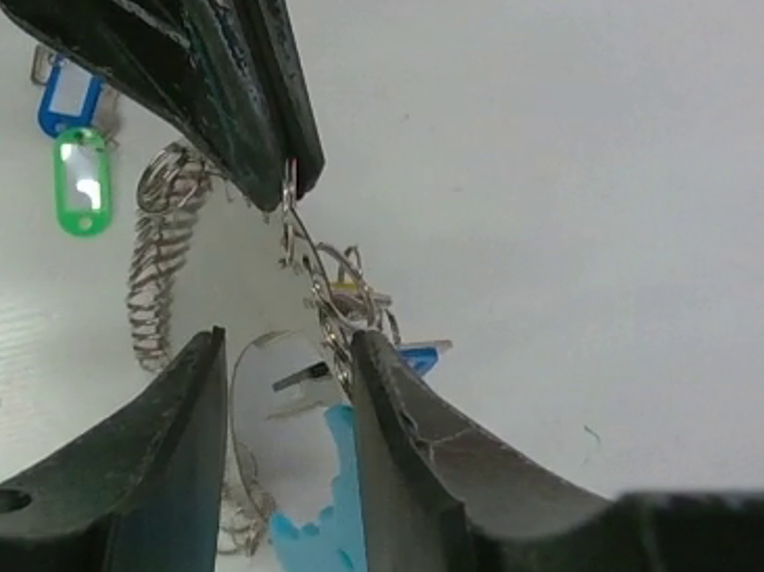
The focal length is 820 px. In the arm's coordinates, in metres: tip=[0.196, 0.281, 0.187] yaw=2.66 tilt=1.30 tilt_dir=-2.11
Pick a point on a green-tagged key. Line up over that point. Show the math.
Green-tagged key: at (84, 207)
Spot straight below the gripper: (193, 476)
Gap right in the picture ≈ -0.051 m
Gap up in the picture ≈ 0.106 m
Picture right, in the arm's axes = (cos(yaw), sin(yaw)) = (cos(2.66), sin(2.66)) = (-0.886, 0.463)
Picture up, in the arm's axes = (-sin(yaw), cos(yaw)) = (-0.463, -0.886)
Move = gap right · picture right + gap up · picture up = -0.051 · (-0.886, 0.463) + 0.106 · (-0.463, -0.886) = (-0.004, -0.118) m
Target = tip + move = (0.196, 0.281) + (-0.004, -0.118) = (0.192, 0.163) m
Distance to move = √((-0.004)² + (-0.118)²) = 0.118 m
Lined up before moving (within 0.02 m)? 0.118 ≥ 0.02, so no
